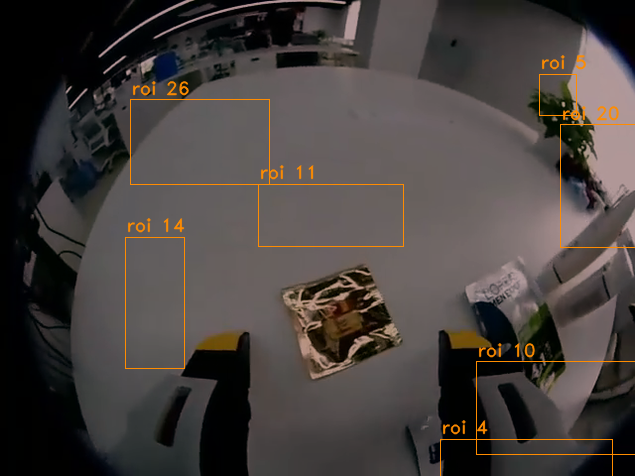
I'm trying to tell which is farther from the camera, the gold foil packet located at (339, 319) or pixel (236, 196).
pixel (236, 196)

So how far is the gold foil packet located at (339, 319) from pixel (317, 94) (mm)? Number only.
437

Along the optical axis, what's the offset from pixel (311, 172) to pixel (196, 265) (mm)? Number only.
-68

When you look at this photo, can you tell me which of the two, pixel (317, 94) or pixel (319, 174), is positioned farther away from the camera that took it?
pixel (317, 94)

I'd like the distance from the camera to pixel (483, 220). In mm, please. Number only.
200

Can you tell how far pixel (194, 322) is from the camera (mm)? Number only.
117

